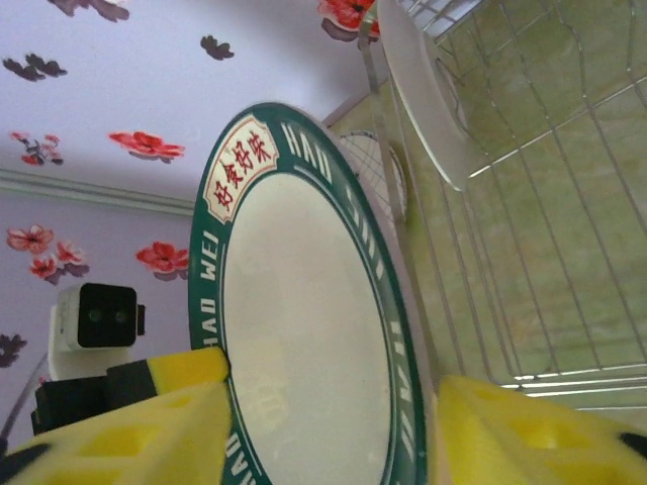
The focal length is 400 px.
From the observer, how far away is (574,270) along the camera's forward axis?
1.089 ft

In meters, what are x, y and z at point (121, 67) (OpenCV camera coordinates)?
(-0.260, -0.224, 0.496)

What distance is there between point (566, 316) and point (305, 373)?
275mm

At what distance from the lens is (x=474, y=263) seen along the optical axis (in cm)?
40.9

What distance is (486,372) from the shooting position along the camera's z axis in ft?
1.243

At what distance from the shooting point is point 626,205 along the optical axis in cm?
30.7

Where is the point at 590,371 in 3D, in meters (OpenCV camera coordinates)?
(0.213, 0.103, 0.314)

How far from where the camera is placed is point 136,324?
273 millimetres

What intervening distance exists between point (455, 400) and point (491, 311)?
0.334 metres

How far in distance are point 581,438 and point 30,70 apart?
646 mm

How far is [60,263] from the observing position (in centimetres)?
73.7

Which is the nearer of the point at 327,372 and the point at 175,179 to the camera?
the point at 327,372

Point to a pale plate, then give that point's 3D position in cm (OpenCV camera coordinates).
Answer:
[425, 101], at (7.3, -10.5, 29.1)

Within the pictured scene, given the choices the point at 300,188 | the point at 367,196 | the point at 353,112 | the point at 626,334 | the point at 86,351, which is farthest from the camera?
the point at 353,112

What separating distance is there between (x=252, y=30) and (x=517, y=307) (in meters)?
0.419

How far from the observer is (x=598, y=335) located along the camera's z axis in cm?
31.2

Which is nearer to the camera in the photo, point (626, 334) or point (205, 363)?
point (205, 363)

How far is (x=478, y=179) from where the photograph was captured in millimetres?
416
